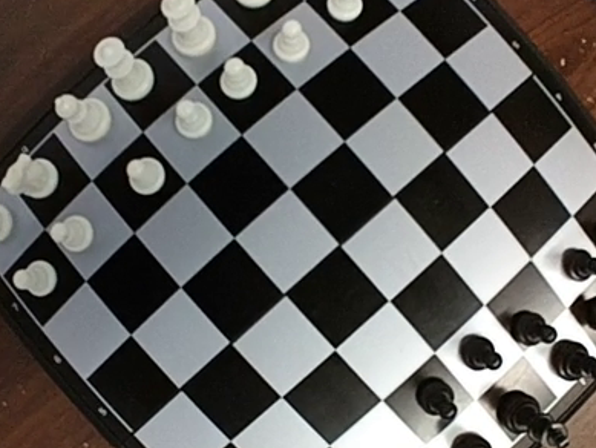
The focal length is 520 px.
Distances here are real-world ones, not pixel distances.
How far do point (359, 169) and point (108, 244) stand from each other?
115 mm

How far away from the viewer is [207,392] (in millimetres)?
216

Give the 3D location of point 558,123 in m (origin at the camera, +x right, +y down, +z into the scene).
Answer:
(0.125, -0.051, 0.227)

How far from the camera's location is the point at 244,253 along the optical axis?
21.9 cm

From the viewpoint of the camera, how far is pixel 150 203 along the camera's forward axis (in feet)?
0.721

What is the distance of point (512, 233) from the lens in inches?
8.75

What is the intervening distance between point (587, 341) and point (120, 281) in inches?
8.75

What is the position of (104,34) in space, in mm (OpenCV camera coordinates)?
(-99, -97, 241)

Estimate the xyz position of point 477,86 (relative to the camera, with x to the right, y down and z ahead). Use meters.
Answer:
(0.082, -0.065, 0.226)

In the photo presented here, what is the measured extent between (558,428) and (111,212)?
21.2cm

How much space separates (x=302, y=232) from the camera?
0.722ft

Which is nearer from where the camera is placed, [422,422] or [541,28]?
[422,422]

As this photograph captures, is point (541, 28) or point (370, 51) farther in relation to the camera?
point (541, 28)

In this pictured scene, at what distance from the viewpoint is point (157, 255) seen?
218 mm

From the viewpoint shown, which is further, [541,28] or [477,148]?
[541,28]

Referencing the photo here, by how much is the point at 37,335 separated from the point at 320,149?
155 millimetres

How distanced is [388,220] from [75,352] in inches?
6.00

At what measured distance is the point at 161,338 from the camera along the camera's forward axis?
21.7cm

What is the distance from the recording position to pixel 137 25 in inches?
8.88

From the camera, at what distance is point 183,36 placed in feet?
0.694

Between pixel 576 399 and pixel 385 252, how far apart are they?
12.4cm
